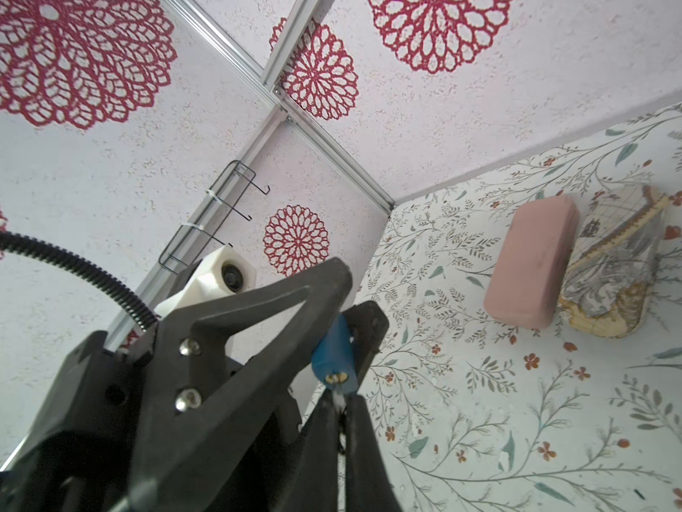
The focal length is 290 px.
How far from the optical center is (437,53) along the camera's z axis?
18.23 inches

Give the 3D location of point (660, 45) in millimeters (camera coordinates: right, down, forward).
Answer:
(393, -242, 344)

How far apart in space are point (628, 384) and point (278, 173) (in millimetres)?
657

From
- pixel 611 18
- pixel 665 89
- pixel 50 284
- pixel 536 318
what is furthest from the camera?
pixel 50 284

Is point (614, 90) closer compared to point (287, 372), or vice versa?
point (287, 372)

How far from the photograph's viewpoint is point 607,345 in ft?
0.89

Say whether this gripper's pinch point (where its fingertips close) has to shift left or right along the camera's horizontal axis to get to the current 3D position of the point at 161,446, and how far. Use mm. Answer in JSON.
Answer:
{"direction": "left", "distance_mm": 50}

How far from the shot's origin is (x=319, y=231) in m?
0.73

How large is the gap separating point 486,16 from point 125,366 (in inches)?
21.31

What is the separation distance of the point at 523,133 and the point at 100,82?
0.77 m

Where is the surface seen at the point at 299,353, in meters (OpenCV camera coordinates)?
(-0.014, 0.030, 0.096)

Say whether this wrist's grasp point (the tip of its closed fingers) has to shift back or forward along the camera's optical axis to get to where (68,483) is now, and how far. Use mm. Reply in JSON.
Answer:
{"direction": "back", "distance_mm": 17}

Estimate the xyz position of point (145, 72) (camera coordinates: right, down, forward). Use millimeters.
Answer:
(-386, -338, 558)

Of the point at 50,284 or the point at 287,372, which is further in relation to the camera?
the point at 50,284

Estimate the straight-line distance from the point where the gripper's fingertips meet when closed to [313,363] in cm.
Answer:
1.7

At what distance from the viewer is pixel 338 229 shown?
2.492 ft

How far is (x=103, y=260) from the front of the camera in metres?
0.50

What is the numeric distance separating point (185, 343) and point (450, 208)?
1.819 ft

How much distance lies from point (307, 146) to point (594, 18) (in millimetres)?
557

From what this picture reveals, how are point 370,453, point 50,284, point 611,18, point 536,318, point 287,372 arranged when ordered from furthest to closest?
point 50,284 → point 611,18 → point 536,318 → point 287,372 → point 370,453

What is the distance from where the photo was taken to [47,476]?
0.07 m

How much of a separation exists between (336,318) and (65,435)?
0.08m

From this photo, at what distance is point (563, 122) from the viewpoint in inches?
18.05

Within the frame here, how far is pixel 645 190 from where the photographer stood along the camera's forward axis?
0.29 meters

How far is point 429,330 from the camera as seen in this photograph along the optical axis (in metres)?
0.45

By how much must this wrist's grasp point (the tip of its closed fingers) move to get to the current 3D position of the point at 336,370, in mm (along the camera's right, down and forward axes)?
(-1, -12, 3)
